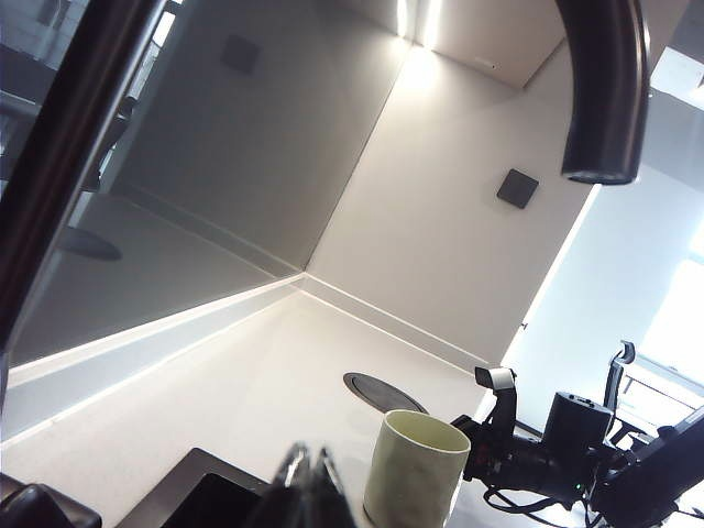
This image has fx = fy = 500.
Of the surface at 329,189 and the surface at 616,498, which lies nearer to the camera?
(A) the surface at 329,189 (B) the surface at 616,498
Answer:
(B)
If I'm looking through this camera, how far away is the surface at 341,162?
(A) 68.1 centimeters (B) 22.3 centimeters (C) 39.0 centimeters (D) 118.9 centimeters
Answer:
(D)
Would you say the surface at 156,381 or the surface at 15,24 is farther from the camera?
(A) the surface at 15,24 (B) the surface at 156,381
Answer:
(B)
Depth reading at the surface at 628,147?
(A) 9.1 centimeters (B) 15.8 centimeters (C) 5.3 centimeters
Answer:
(B)
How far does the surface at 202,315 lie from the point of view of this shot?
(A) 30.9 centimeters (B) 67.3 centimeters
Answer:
(B)
